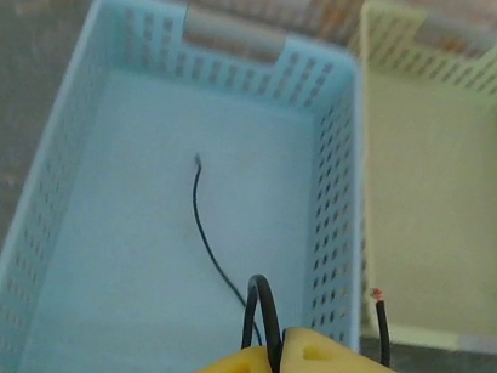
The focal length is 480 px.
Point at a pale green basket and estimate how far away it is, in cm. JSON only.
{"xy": [487, 256], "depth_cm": 44.2}
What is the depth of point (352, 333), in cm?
29.1
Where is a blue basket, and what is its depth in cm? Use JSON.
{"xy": [108, 303], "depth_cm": 33.4}
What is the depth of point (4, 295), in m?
0.255
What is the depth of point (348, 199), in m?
0.342
